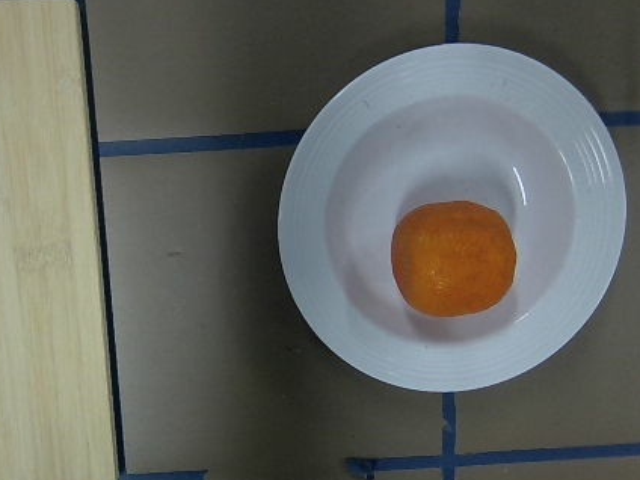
> Does moving the orange @ (455, 254) to the image centre require increasing its x-coordinate?
1: no
2: yes
1
> If the orange @ (455, 254) must leave the photo by the nearest side, which way does it travel, right or left?
1: left
2: right
2
> If a hook dragged the white round plate @ (474, 123) horizontally until it lined up with the picture's centre, would it move left or right?
1: right
2: left
2
